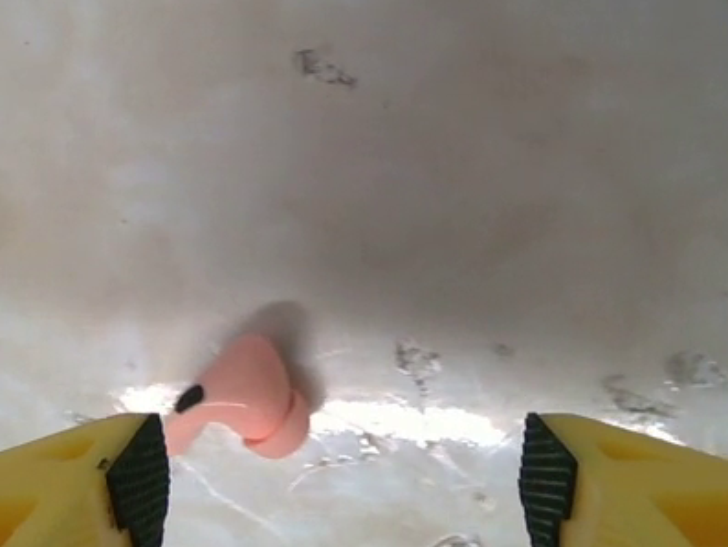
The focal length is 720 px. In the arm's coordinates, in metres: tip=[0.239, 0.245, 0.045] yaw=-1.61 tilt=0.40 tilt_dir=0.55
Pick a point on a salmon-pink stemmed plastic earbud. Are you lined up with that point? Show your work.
Salmon-pink stemmed plastic earbud: at (244, 393)
Where the gripper would land: (391, 348)
Error right in the picture ≈ -0.023 m
Error up in the picture ≈ -0.005 m
Picture right, in the arm's axes = (cos(yaw), sin(yaw)) = (cos(-1.61), sin(-1.61)) = (-0.039, -0.999)
Picture up, in the arm's axes = (-sin(yaw), cos(yaw)) = (0.999, -0.039)
Move = error right · picture right + error up · picture up = -0.023 · (-0.039, -0.999) + (-0.005) · (0.999, -0.039) = (-0.004, 0.023) m
Target = tip + move = (0.239, 0.245) + (-0.004, 0.023) = (0.235, 0.268) m
Length of the move = √((-0.004)² + 0.023²) = 0.023 m
Lined up (within 0.02 m)? 0.023 ≥ 0.02, so no
